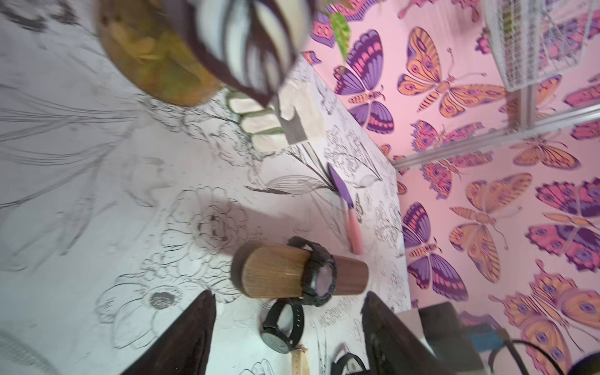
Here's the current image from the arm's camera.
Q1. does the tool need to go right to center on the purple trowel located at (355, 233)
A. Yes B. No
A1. A.

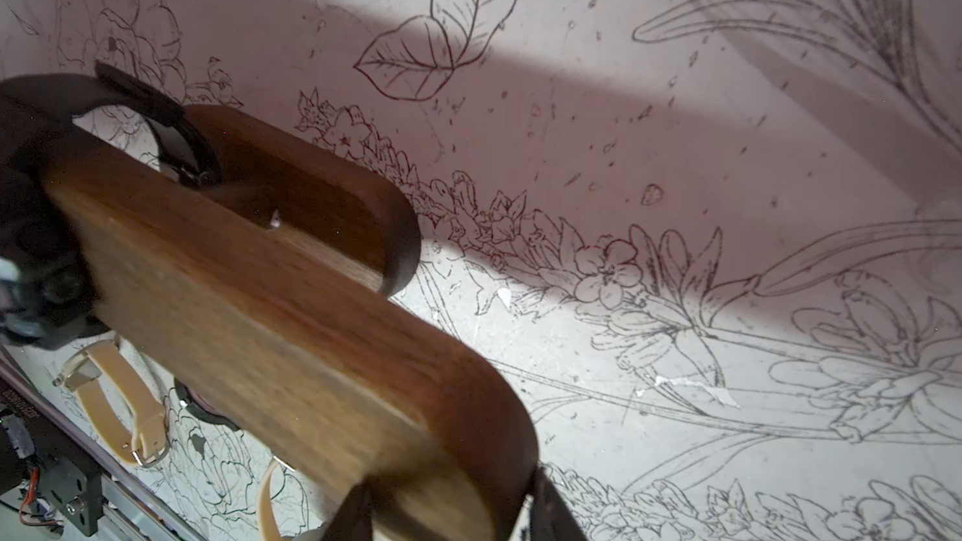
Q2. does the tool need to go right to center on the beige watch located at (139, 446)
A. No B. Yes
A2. A.

